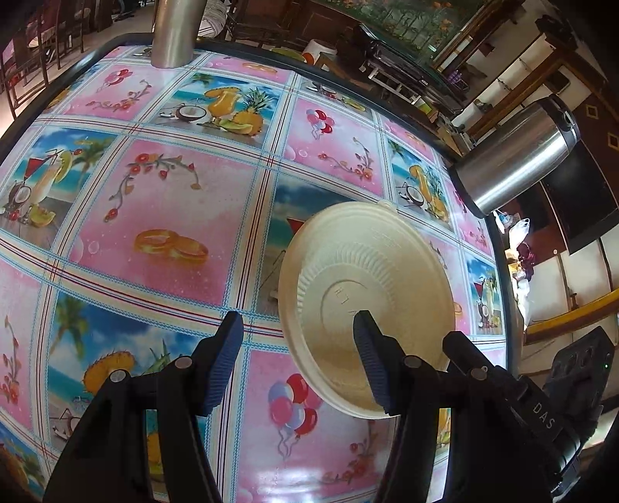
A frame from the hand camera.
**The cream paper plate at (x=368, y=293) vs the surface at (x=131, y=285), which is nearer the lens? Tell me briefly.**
The surface at (x=131, y=285), by the look of it.

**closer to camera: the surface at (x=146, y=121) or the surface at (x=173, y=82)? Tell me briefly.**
The surface at (x=146, y=121) is in front.

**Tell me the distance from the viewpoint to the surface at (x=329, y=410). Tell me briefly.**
143 millimetres from the camera.

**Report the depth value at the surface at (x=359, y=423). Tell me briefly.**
146 millimetres, roughly.

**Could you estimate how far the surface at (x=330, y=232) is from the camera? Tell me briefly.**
Somewhere near 154 millimetres.

